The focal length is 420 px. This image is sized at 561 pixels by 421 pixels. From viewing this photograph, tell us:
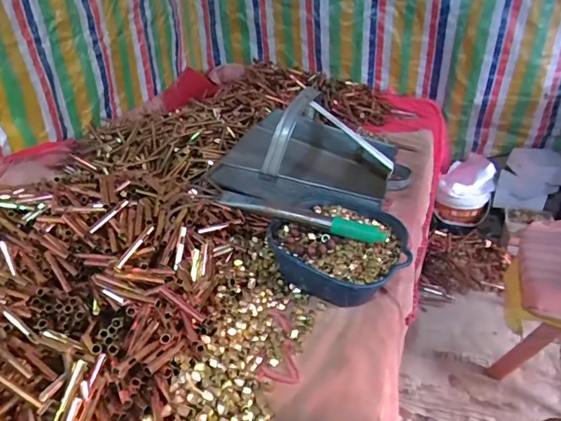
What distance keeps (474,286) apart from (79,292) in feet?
4.063

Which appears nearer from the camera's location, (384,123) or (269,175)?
(269,175)

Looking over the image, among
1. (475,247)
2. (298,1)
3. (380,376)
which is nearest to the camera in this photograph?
(380,376)

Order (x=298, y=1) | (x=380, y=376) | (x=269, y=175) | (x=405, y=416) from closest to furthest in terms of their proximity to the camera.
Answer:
(x=380, y=376) < (x=269, y=175) < (x=405, y=416) < (x=298, y=1)

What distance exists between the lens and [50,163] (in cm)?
112.7

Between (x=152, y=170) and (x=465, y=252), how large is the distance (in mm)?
1145

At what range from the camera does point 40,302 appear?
62.4cm

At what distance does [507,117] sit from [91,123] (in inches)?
58.95

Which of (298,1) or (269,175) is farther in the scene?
(298,1)

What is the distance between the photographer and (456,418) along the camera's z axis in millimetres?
1002

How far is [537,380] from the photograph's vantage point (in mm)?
1102

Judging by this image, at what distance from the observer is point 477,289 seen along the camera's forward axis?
1408 millimetres

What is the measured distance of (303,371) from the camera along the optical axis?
56.3 centimetres

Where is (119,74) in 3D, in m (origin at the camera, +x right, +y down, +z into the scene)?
(-0.515, -0.435, 1.346)

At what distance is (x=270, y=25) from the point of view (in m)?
1.530

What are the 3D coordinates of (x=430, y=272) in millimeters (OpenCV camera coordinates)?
(520, 216, 1463)

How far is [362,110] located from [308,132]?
481 millimetres

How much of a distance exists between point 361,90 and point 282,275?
108.9cm

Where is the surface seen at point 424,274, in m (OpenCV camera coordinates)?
(0.497, 0.221, 1.454)

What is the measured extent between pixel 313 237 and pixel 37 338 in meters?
0.410

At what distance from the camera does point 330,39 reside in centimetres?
155.3

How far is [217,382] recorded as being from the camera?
528 millimetres

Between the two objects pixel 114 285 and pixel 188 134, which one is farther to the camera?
pixel 188 134
